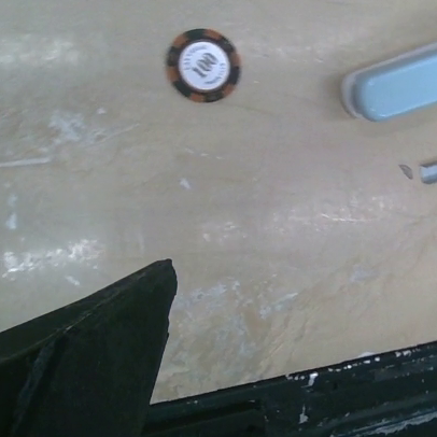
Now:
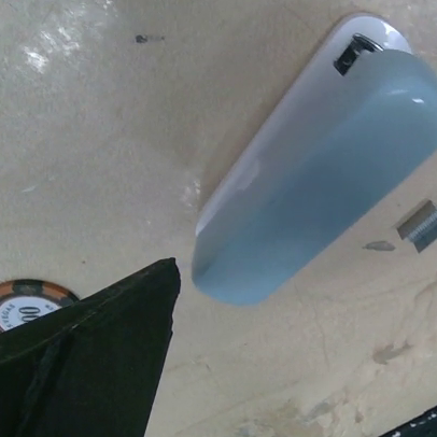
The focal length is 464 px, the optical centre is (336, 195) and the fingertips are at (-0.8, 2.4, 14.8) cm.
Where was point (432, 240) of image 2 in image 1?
[432, 185]
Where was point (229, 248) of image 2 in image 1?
[395, 72]
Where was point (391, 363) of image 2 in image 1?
[355, 284]
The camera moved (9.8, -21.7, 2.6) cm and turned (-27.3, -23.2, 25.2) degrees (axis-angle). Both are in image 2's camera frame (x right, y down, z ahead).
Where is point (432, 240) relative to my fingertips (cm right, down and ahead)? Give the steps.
Match in image 1: (432, 185)
Lens distortion: small
Corrected for the turn = (432, 185) rotated by (27.3, 23.2, -25.2) degrees = (616, -195)
Parallax in y = -195 - 240 = -435 px
Pixels from centre = -195 - 195 = -390 px
Depth = (focal length * move down - pixels from centre * move ahead) / parallax = (464 * (-21.7) - (-390) * 2.6) / (-435) = (-10068.8 - (-1014)) / (-435) = -9054.8 / (-435) = 20.8 cm
Right of the camera = (x - centre x) * depth / focal length = (432 - 336) * 20.8 / 464 = 4.3 cm
Down from the camera = (y - centre y) * depth / focal length = (240 - 195) * 20.8 / 464 = 2.0 cm
From the fingertips = (right, down, depth) - fingertips = (4.3, 2.0, 20.8) - (-0.8, 2.4, 14.8) = (5.1, -0.4, 6.0) cm
Between the fingers? no
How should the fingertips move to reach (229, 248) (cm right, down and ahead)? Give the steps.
Match in image 1: (395, 72)
Lens distortion: small
Corrected for the turn = (395, 72) rotated by (27.3, 23.2, -25.2) degrees = (506, -342)
Parallax in y = -342 - 248 = -590 px
Pixels from centre = -342 - 195 = -537 px
Depth = (focal length * move down - pixels from centre * move ahead) / parallax = (464 * (-21.7) - (-537) * 2.6) / (-590) = (-10068.8 - (-1396.2)) / (-590) = -8672.6 / (-590) = 14.7 cm
Right of the camera = (x - centre x) * depth / focal length = (229 - 336) * 14.7 / 464 = -3.4 cm
Down from the camera = (y - centre y) * depth / focal length = (248 - 195) * 14.7 / 464 = 1.7 cm
From the fingertips = (right, down, depth) - fingertips = (-3.4, 1.7, 14.7) - (-0.8, 2.4, 14.8) = (-2.6, -0.7, -0.1) cm
Between the fingers? maybe
